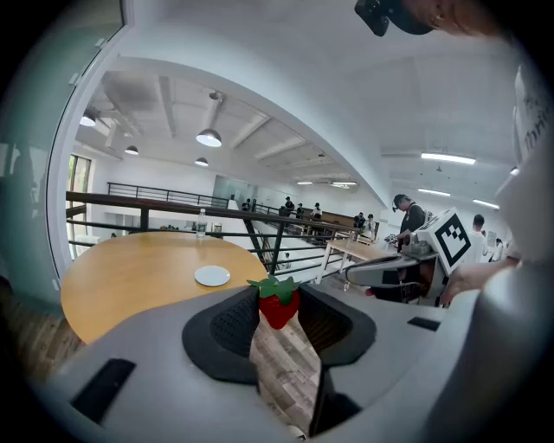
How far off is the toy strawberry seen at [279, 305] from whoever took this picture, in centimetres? I'd estimate 9.2 centimetres.
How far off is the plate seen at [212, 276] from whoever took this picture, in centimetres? I'd estimate 50.5 centimetres.
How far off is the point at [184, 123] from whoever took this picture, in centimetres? I'd estimate 345.3 centimetres.
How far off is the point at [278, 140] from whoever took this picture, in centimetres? I'd estimate 463.6 centimetres.
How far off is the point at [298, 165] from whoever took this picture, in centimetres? I'd estimate 593.7 centimetres.
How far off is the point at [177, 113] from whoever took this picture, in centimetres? I'd estimate 287.1 centimetres.
